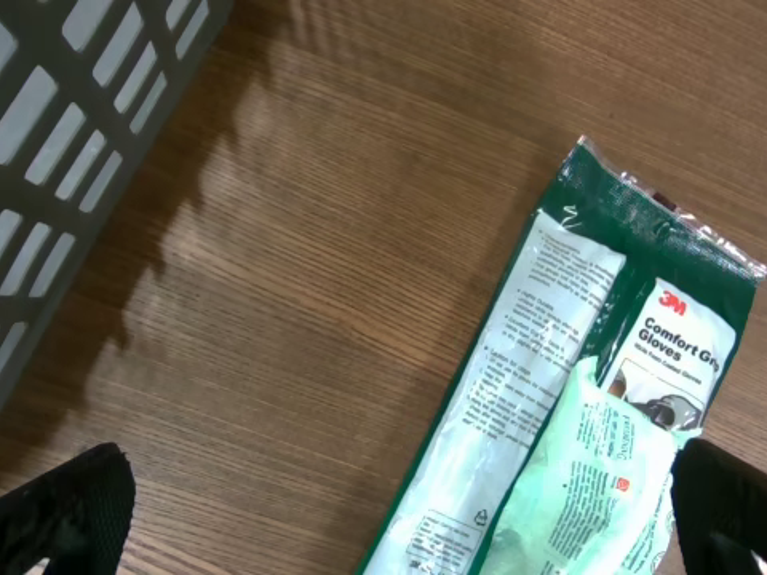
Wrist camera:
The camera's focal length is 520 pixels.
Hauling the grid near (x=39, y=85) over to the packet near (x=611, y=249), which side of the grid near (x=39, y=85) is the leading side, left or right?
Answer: Right.
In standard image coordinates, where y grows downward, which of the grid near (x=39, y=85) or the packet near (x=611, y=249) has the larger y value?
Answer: The packet.
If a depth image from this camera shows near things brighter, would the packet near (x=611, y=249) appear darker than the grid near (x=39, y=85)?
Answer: Yes.
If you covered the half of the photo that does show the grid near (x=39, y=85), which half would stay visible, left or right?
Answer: Right.
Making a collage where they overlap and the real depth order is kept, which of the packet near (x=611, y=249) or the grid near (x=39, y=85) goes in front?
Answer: The grid.
